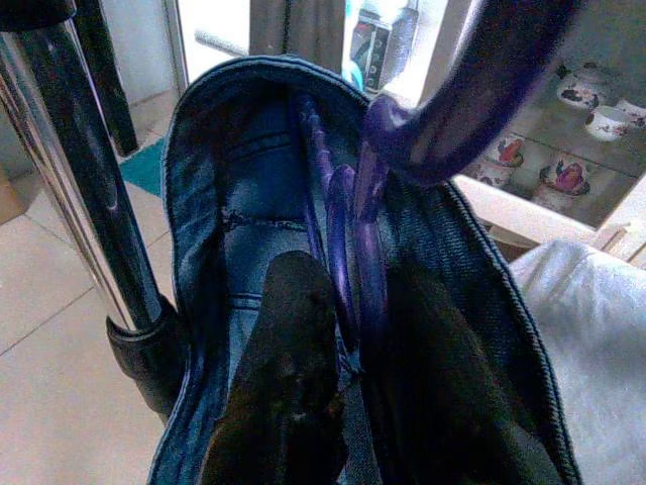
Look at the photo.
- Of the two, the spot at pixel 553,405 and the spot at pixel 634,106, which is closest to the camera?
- the spot at pixel 553,405
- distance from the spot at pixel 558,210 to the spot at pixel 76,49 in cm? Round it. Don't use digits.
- seventy-four centimetres
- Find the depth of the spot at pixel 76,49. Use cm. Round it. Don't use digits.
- eleven centimetres
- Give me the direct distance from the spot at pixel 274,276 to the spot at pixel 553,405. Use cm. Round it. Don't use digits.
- six centimetres
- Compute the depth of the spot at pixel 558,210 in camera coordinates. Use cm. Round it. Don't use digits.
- sixty-nine centimetres
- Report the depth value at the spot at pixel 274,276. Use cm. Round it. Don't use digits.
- eight centimetres
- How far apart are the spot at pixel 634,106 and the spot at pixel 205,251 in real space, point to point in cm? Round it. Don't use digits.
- seventy-two centimetres
